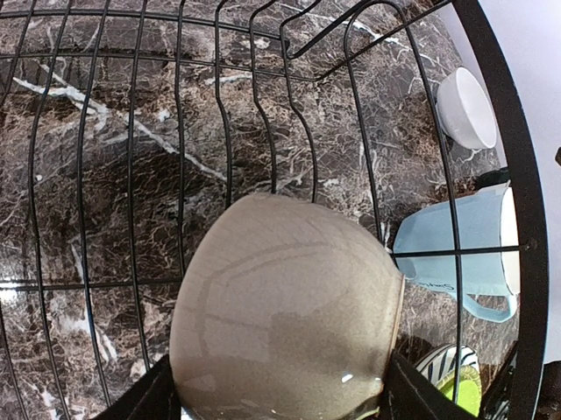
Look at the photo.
If the gripper moved right, as seen from its wrist camera, would that carry it toward the light blue mug?
Options: yes | no
yes
Splitting the image down the middle and listing items per half, on which half's list, right or left, does the light blue mug appear?
Options: right | left
right
Would the white bowl seen at <466, 114> be left of centre in a horizontally flipped copy of this image?
Options: yes | no
yes
